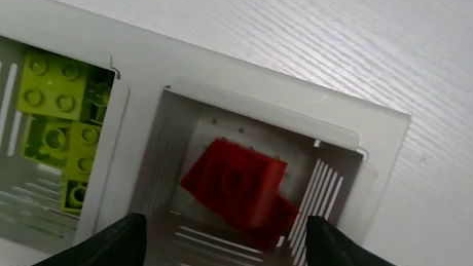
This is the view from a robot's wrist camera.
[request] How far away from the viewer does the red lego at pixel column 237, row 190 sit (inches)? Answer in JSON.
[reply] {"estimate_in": 8.3}
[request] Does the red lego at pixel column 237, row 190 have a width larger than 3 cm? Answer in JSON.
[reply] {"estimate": true}
